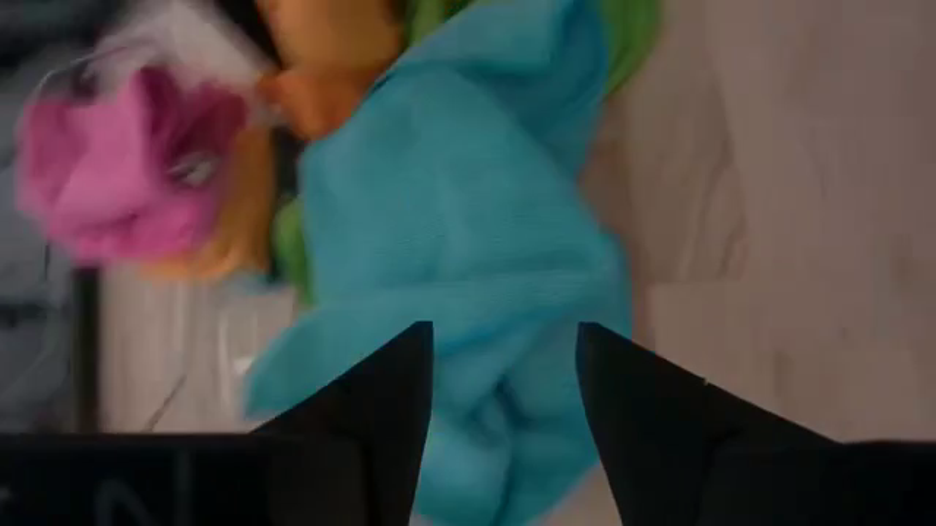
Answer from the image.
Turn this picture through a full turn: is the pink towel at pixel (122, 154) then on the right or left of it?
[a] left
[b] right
[a]
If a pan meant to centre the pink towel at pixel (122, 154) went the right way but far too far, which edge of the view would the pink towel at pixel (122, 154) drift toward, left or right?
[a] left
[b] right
[b]
